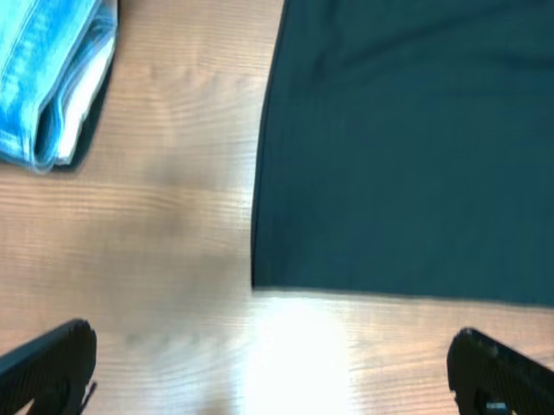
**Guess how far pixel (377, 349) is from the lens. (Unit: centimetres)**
42.2 centimetres

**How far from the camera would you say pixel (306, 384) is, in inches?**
16.4 inches

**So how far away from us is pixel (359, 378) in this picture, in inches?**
16.6 inches

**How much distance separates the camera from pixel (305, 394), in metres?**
0.418 metres

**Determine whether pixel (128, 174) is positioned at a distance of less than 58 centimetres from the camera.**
yes

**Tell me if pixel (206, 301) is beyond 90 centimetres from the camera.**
no

